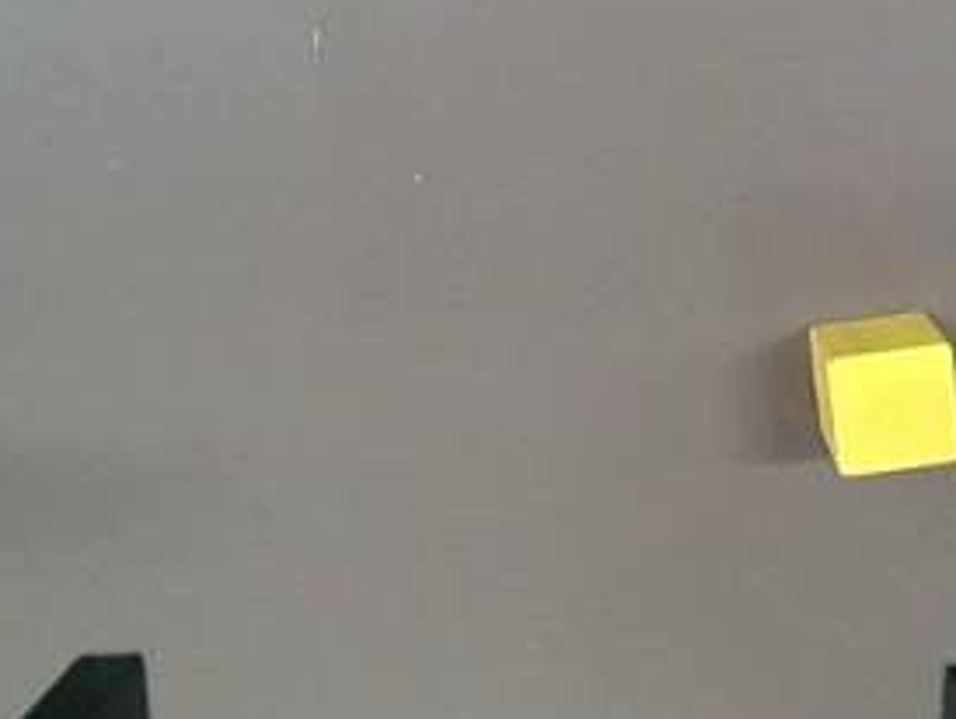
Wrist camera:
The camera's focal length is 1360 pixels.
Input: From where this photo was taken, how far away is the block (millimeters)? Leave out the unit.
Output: 523
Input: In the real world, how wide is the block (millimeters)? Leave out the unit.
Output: 54
